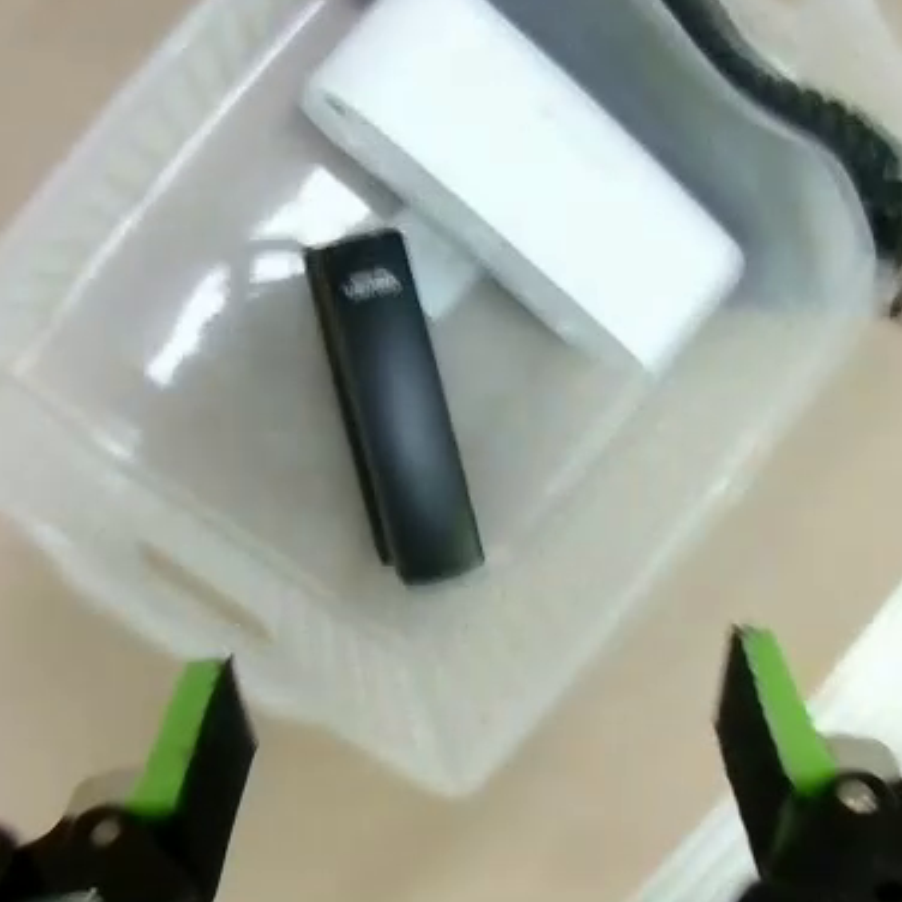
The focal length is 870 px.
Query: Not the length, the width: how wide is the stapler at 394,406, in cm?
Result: roughly 3.2 centimetres
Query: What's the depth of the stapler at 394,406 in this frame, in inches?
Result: roughly 10.4 inches
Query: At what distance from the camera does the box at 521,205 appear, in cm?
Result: roughly 23.1 centimetres
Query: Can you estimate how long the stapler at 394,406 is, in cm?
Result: roughly 10.8 centimetres
